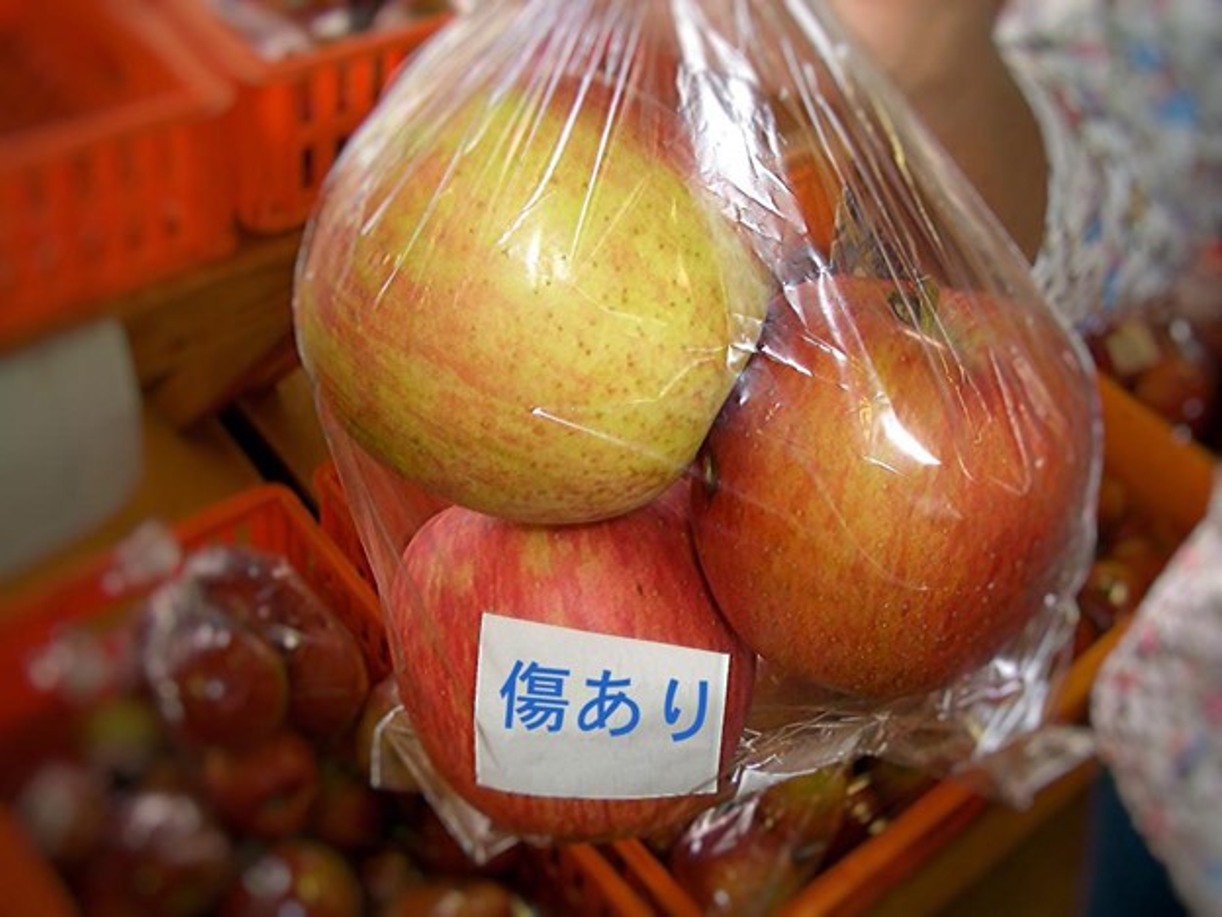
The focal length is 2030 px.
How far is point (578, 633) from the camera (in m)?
0.401
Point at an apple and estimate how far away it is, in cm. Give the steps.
Position in the image: (525, 300)
Edges: (306, 238), (745, 359)
Size in the image = √((745 - 306)² + (359 - 238)²) = 455 px
True size ≈ 8.7 cm
Depth = focal length × true size / size in the image = 2030 × 8.7 / 455 = 38.8 cm
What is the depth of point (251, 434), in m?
0.525
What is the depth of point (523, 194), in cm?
38.4
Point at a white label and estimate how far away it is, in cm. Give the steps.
Position in the image: (596, 714)
Edges: (476, 698), (719, 727)
Size in the image = √((719 - 476)² + (727 - 698)²) = 245 px
True size ≈ 4.9 cm
Depth = focal length × true size / size in the image = 2030 × 4.9 / 245 = 40.6 cm
